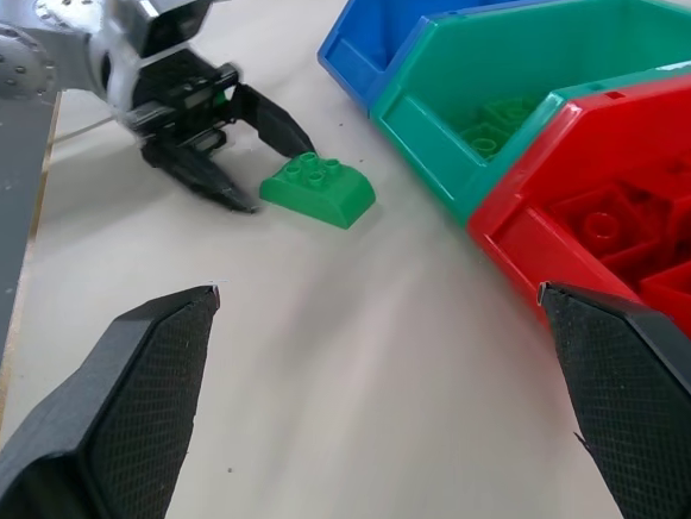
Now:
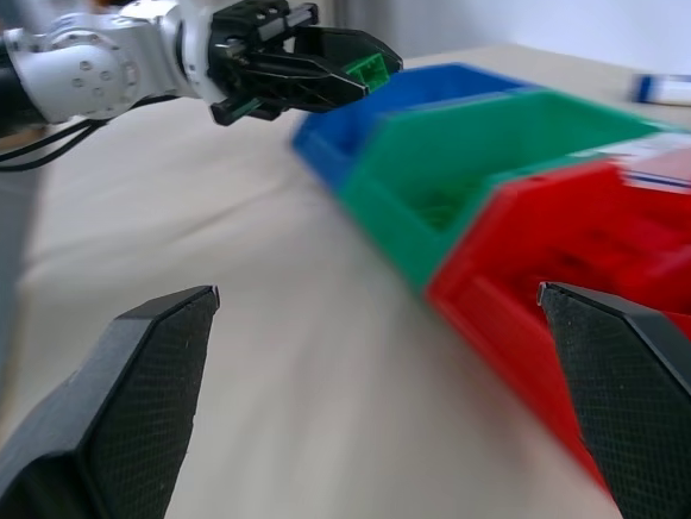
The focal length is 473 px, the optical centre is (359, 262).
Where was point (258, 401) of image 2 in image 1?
[276, 338]
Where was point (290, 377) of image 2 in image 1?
[312, 314]
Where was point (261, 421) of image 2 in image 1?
[278, 360]
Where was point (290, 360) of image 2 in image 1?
[312, 294]
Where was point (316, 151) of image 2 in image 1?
[347, 63]
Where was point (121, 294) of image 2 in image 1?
[134, 217]
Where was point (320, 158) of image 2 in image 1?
[351, 71]
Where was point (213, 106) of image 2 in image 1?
moved
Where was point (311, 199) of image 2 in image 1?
[339, 118]
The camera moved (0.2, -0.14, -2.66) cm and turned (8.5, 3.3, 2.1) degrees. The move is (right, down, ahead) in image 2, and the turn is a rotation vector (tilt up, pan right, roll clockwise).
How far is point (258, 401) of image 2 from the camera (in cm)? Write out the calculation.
In image 1: (276, 338)
Lens distortion: small
With the camera's turn undone = (276, 338) rotated by (-8.5, -3.3, -2.1) degrees = (248, 417)
Shift in y = 417 - 401 = 16 px
Pixels from centre = 417 - 262 = 155 px
Depth = (focal length * move down - pixels from centre * move ahead) / shift = (473 * (-0.14) - 155 * (-2.66)) / 16 = (-66.22 - (-412.3)) / 16 = 346.08 / 16 = 21.6 cm
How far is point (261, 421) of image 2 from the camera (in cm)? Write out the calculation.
In image 1: (278, 360)
Lens distortion: small
With the camera's turn undone = (278, 360) rotated by (-8.5, -3.3, -2.1) degrees = (251, 441)
Shift in y = 441 - 421 = 20 px
Pixels from centre = 441 - 262 = 179 px
Depth = (focal length * move down - pixels from centre * move ahead) / shift = (473 * (-0.14) - 179 * (-2.66)) / 20 = (-66.22 - (-476.14)) / 20 = 409.92 / 20 = 20.5 cm
